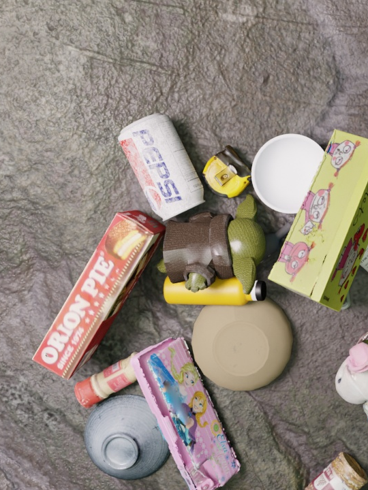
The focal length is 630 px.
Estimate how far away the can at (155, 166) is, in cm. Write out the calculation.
Endpoints: (139, 119), (185, 211)
True span ≈ 14.4 cm
Span in pixels = √((185 - 139)² + (211 - 119)²) = 103 px
Depth = focal length × true span / span in pixels = 630 × 14.4 / 103 = 88.1 cm
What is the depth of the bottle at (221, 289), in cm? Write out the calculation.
Endpoints: (163, 291), (266, 291)
True span ≈ 14.7 cm
Span in pixels = 266 - 163 = 103 px
Depth = focal length × true span / span in pixels = 630 × 14.7 / 103 = 89.9 cm
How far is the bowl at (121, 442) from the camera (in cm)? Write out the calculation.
Endpoints: (84, 441), (166, 441)
True span ≈ 12.2 cm
Span in pixels = 166 - 84 = 82 px
Depth = focal length × true span / span in pixels = 630 × 12.2 / 82 = 93.7 cm
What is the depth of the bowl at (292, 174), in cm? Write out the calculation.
Endpoints: (303, 135), (268, 207)
True span ≈ 11.4 cm
Span in pixels = √((303 - 268)² + (207 - 135)²) = 80 px
Depth = focal length × true span / span in pixels = 630 × 11.4 / 80 = 89.8 cm
